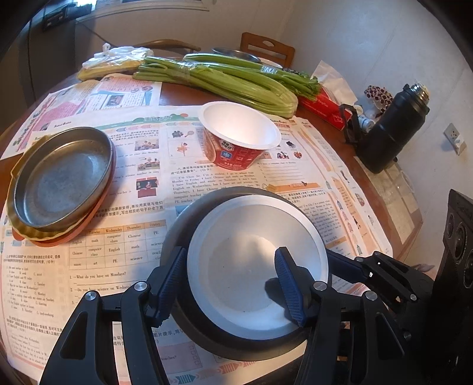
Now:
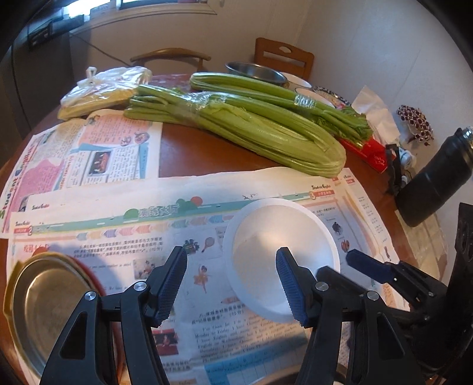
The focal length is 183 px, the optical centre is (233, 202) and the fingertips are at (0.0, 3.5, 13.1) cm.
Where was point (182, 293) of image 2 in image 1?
[167, 156]
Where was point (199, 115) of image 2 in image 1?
[189, 74]
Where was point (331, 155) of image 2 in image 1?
[285, 99]
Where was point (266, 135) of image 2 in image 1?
[236, 85]
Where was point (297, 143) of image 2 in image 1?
[259, 91]
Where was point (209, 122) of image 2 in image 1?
[196, 79]
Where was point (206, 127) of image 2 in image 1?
[194, 83]
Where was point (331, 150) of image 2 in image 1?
[284, 95]
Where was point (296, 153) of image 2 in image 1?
[258, 96]
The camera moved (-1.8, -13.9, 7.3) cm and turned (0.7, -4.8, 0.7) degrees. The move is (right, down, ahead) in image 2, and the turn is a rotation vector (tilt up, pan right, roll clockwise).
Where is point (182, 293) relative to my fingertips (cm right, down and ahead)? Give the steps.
In image 1: (167, 156)
Lens distortion: too large to triangulate
Estimated depth ~ 14.9 cm
Right of the camera ~ -4.7 cm
Down from the camera ~ 8.4 cm
Offset = (right, down, depth) - fingertips = (-4.7, 8.4, 14.9) - (0.0, 3.5, 13.1) = (-4.7, 4.9, 1.8) cm
If I closed now, would that point be between the fingertips? no
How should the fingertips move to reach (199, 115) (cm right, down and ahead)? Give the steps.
In image 1: (189, 74)
Lens distortion: too large to triangulate
Estimated depth ~ 25.2 cm
Right of the camera ~ -5.2 cm
Down from the camera ~ -13.3 cm
Offset = (right, down, depth) - fingertips = (-5.2, -13.3, 25.2) - (0.0, 3.5, 13.1) = (-5.2, -16.8, 12.1) cm
If I closed now, would that point be between the fingertips? no
